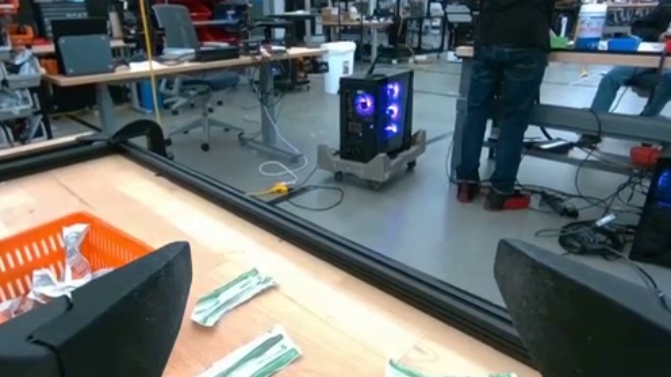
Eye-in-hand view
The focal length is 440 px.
The in-plane displacement between the gripper axis and the narrow pale wrapped strips at pixel (237,368) amounts to 5.6 cm left and 18.1 cm down.
Measured along the approach axis, the fingertips are short of the narrow pale wrapped strips at pixel (237,368) by 15.1 cm.
